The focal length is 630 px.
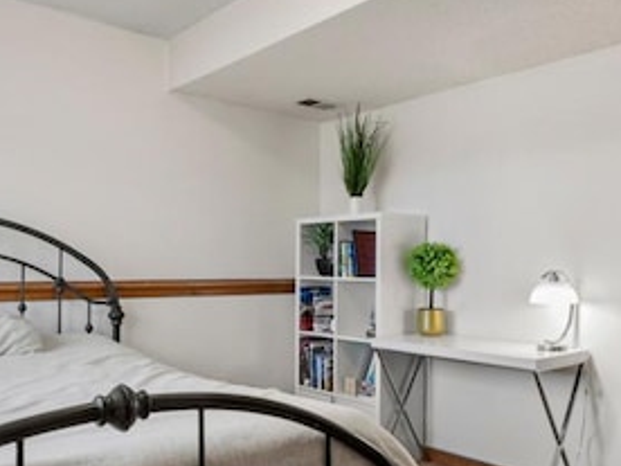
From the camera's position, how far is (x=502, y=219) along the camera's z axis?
3191 millimetres

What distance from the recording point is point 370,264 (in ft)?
11.3

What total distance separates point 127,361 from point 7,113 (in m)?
1.42

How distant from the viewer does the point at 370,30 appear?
2601 mm

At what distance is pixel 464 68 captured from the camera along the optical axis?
123 inches

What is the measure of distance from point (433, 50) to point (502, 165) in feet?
2.42

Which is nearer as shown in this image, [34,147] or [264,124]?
[34,147]

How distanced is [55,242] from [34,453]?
2.06 meters

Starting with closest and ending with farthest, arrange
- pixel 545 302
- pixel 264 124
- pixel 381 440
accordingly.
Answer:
pixel 381 440, pixel 545 302, pixel 264 124

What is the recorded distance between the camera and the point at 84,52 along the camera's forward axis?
325 cm

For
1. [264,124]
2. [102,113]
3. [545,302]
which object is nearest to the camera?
[545,302]

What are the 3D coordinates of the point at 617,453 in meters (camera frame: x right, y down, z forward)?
(1.36, 0.98, 2.65)

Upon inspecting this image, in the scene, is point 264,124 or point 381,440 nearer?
point 381,440

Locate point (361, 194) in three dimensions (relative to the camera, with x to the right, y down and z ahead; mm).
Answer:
(307, -217, 3694)

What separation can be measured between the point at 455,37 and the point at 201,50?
1303 millimetres

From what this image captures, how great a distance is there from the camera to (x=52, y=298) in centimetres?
307

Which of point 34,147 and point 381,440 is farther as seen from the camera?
point 34,147

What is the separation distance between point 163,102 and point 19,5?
0.80 meters

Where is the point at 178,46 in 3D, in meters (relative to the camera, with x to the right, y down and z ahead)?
(-0.70, -0.99, 3.46)

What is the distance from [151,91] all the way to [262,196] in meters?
0.89

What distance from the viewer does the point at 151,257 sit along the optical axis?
11.3ft

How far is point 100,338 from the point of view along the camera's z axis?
2872mm

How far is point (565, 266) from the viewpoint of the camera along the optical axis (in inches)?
114
